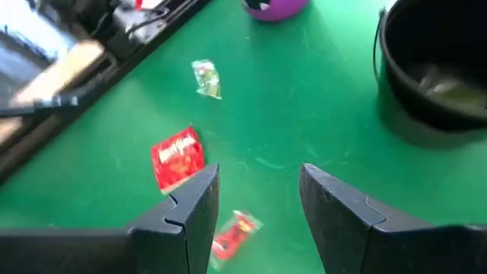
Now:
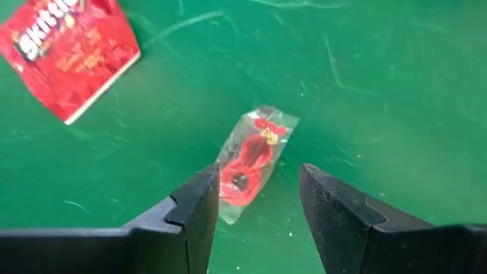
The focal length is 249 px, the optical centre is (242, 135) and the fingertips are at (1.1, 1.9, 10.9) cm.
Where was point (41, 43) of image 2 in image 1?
[168, 157]
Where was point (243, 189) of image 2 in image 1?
[226, 247]
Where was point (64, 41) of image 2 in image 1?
[176, 159]
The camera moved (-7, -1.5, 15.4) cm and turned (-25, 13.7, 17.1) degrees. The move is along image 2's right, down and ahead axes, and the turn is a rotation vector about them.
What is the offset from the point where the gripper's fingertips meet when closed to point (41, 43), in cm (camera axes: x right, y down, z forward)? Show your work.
Match in image 1: (168, 157)
Lens distortion: small
With the camera's turn undone = (168, 157) rotated by (25, -13.7, -17.1) degrees = (86, 77)
Shift in x = 86 - 41 = 45 px
Pixels from centre = 86 - 242 = -156 px
Depth = (focal length × move right - pixels from centre × move ahead) / shift = (249 × (-7) - (-156) × 15.4) / 45 = (-1743 - (-2402.4)) / 45 = 659.4 / 45 = 14.7 cm
Right of the camera ≈ -12.0 cm
Down from the camera ≈ -5.5 cm
From the fingertips = (right, down, depth) - fingertips = (-12.0, -5.5, 14.7) - (1.1, 1.9, 10.9) = (-13.1, -7.4, 3.8) cm
Between the fingers? no
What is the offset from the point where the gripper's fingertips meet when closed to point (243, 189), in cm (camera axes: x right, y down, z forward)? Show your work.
Match in image 1: (226, 247)
Lens distortion: small
With the camera's turn undone = (226, 247) rotated by (25, -13.7, -17.1) degrees = (185, 143)
Shift in x = 185 - 243 = -58 px
Pixels from centre = 185 - 242 = -57 px
Depth = (focal length × move right - pixels from centre × move ahead) / shift = (249 × (-7) - (-57) × 15.4) / (-58) = (-1743 - (-877.8)) / (-58) = -865.2 / (-58) = 14.9 cm
Right of the camera = (x - centre x) × depth / focal length = (243 - 242) × 14.9 / 249 = 0.1 cm
Down from the camera = (y - centre y) × depth / focal length = (189 - 135) × 14.9 / 249 = 3.2 cm
From the fingertips = (right, down, depth) - fingertips = (0.1, 3.2, 14.9) - (1.1, 1.9, 10.9) = (-1.0, 1.3, 4.0) cm
Between the fingers? no
